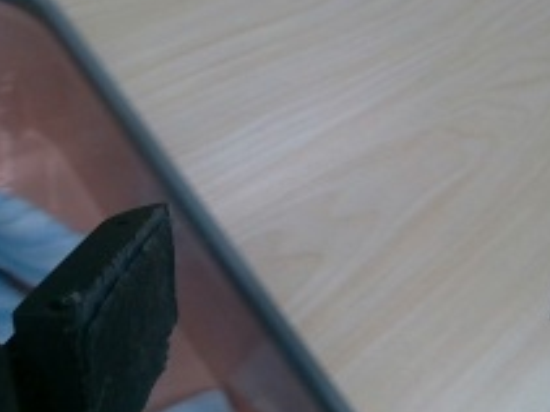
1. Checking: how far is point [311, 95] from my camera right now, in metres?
Approximately 0.325m
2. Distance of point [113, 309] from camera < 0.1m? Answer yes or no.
Yes
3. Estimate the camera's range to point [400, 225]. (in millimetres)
Approximately 299mm
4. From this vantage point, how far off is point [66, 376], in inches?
Approximately 2.6in
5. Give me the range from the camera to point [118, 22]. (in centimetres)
Approximately 32.0cm
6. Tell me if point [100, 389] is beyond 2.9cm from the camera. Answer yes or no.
Yes
